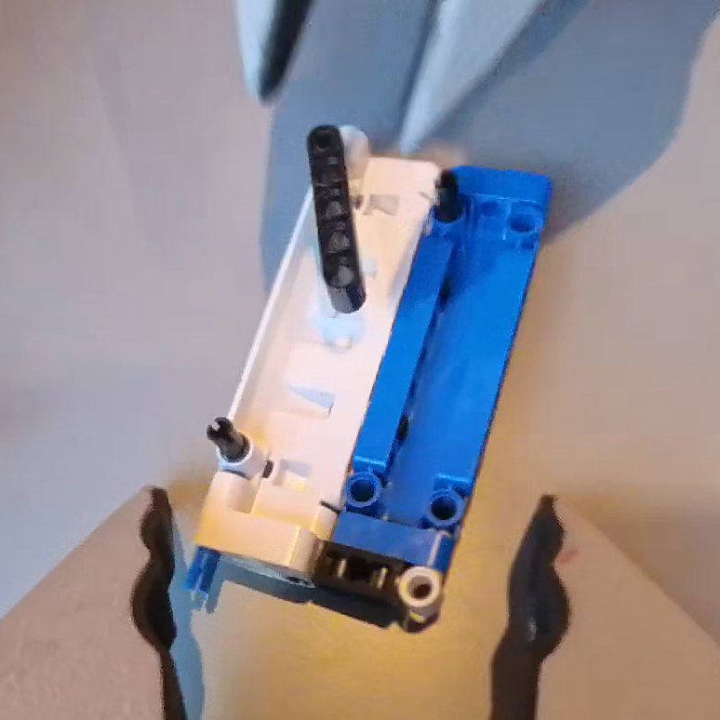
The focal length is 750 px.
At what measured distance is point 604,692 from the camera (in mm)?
79

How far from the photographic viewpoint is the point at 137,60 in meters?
0.204

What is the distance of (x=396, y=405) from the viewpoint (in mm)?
150

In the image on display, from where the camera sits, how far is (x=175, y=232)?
0.182 metres

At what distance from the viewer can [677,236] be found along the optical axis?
0.183 meters

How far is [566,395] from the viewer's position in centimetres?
16.4

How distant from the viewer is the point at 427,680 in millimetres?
134

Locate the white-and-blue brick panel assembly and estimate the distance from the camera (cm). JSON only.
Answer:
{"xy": [361, 389], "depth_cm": 15.4}

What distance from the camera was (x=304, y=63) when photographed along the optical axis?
20.4 centimetres
